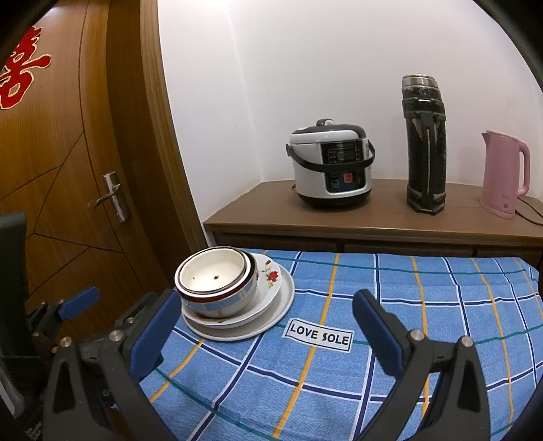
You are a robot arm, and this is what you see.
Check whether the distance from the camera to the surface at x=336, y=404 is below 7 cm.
no

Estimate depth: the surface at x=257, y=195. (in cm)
71.6 cm

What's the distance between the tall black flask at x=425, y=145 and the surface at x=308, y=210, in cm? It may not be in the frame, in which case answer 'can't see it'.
33.4 cm

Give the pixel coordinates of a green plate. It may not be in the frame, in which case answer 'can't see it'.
can't see it

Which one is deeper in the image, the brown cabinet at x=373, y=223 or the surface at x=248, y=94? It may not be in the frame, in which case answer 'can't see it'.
the surface at x=248, y=94

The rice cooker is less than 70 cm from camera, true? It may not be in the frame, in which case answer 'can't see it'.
yes

